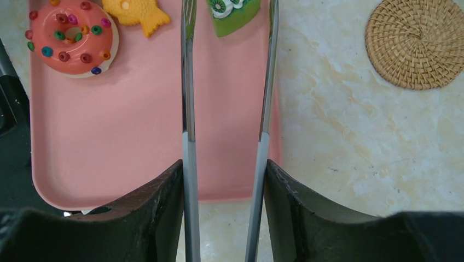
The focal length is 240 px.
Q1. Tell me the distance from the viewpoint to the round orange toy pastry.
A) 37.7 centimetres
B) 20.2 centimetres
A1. B)

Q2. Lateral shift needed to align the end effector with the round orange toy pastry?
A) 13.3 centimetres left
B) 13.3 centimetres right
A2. A)

